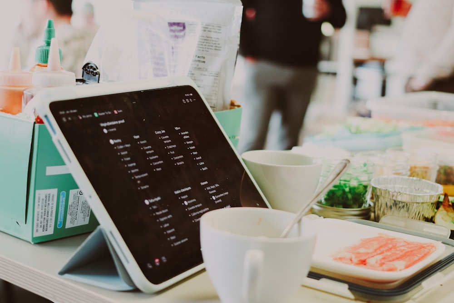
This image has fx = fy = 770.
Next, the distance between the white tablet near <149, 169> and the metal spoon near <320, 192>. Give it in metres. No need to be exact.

The distance is about 0.17 metres.

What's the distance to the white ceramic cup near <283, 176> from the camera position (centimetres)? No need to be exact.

Roughly 89 centimetres.

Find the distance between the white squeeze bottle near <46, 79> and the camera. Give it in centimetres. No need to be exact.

The camera is 81 centimetres from the white squeeze bottle near <46, 79>.

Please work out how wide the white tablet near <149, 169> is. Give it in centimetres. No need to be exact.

Best guess: 15 centimetres.

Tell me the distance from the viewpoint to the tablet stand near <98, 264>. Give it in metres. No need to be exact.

Depth: 0.76 metres.

